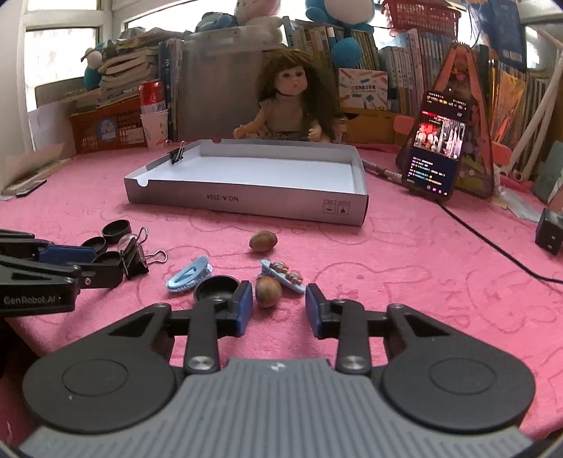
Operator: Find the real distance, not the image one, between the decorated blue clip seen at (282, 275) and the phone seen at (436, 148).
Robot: 0.30 metres
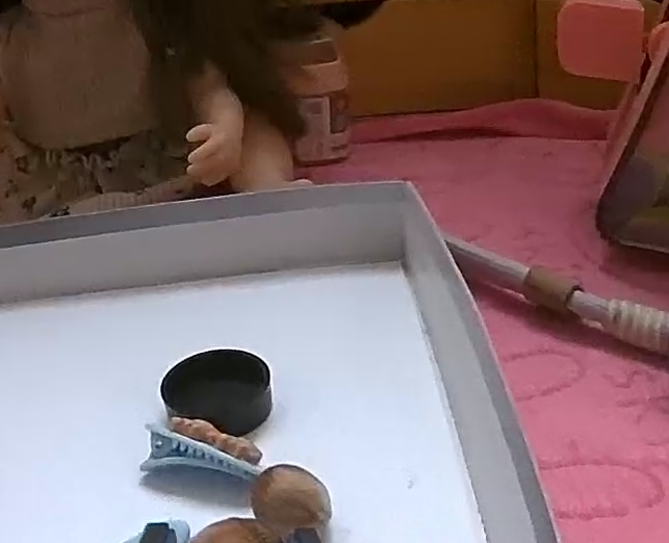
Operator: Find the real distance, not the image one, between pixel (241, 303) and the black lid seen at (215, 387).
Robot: 0.06 metres
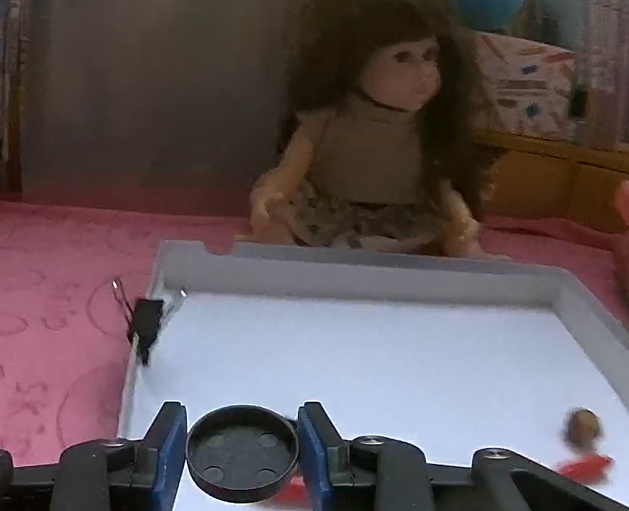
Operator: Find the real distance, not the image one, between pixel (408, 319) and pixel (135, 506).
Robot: 0.29 metres
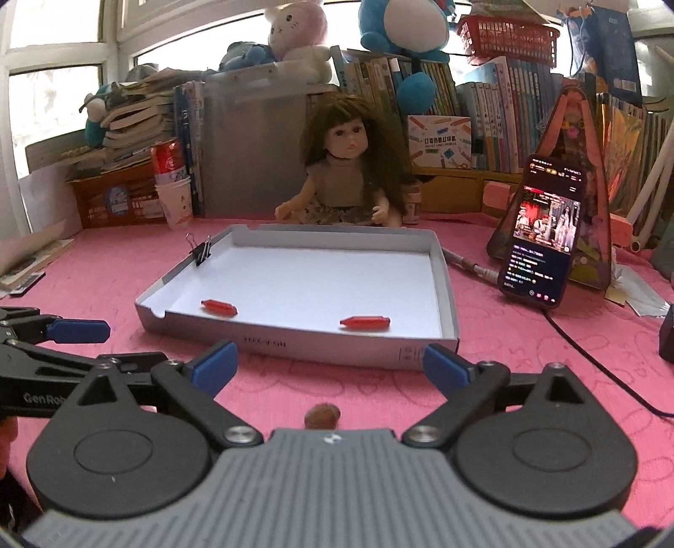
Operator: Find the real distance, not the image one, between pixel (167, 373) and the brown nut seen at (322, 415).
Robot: 0.13 metres
